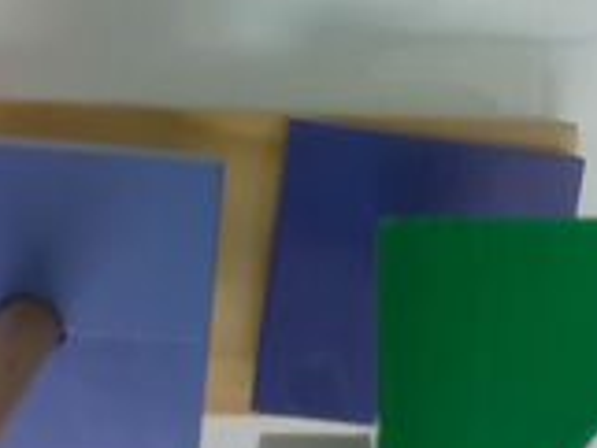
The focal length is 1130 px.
i need the depth for the spot at <187, 9>
Report lengths in cm. Tell me briefly. 31.9 centimeters or so.
what depth is the spot at <584, 49> at
Report lengths in cm. Tell me briefly. It's roughly 32.6 centimeters from the lens.
Could you work out the distance between the spot at <584, 49> and the spot at <213, 105>? Report lengths in cm. Tell me briefly. The distance is about 10.8 centimeters.
What distance separates the spot at <24, 31> from the camera? Report lengths in cm. Tell me briefly. I'd estimate 31.8 centimeters.
Tell me the distance from the viewpoint to the spot at <394, 61>. Report lengths in cm. Tell me briefly. It's about 32.4 centimeters away.
distance from camera to the spot at <328, 27>? Report lengths in cm. Tell me briefly. The depth is 32.1 centimeters.
What depth would a depth sensor at the camera report for the spot at <320, 9>? Report lengths in cm. Tell me briefly. That's 32.1 centimeters.
